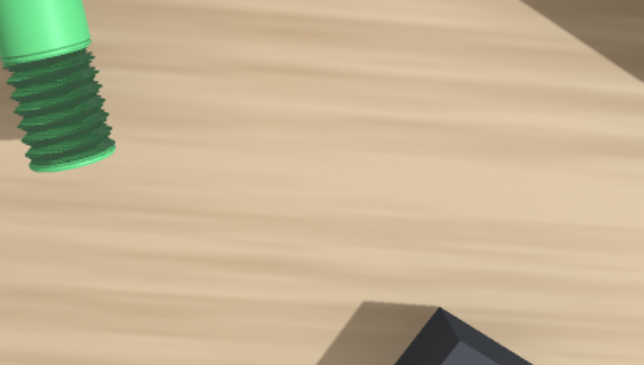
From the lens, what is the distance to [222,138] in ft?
0.710

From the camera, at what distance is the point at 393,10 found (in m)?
0.214

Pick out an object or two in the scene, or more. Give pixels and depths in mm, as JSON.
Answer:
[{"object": "bolt", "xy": [33, 3], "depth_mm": 176}]

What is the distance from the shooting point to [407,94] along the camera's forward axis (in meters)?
0.219

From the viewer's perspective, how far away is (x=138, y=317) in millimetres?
226

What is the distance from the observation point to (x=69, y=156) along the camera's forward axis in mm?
188
